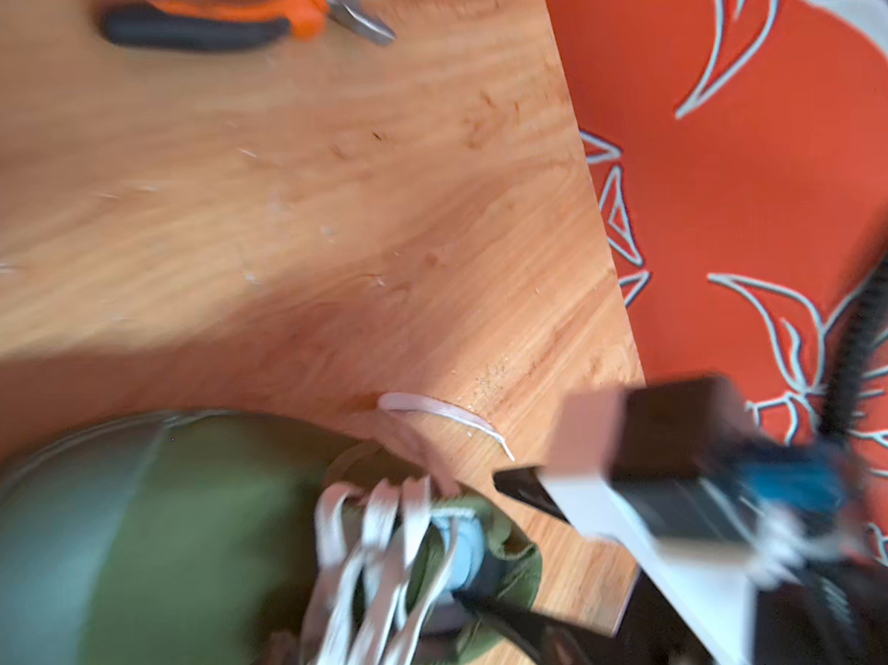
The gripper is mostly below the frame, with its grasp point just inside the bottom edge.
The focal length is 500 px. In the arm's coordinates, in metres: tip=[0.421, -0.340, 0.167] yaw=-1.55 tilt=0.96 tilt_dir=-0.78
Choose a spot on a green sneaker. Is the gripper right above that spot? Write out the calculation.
Green sneaker: at (179, 534)
Spot straight below the gripper: (199, 570)
Error right in the picture ~ -0.007 m
Error up in the picture ~ 0.011 m
Picture right, in the arm's axes = (cos(yaw), sin(yaw)) = (cos(-1.55), sin(-1.55)) = (0.021, -1.000)
Picture up, in the arm's axes = (-sin(yaw), cos(yaw)) = (1.000, 0.021)
Move = error right * picture right + error up * picture up = -0.007 * (0.021, -1.000) + 0.011 * (1.000, 0.021) = (0.011, 0.007) m
Goal = tip + move = (0.421, -0.340) + (0.011, 0.007) = (0.432, -0.333) m
Length of the move = sqrt(0.011**2 + 0.007**2) = 0.013 m
Lined up (within 0.02 m)? 0.013 < 0.02, so yes
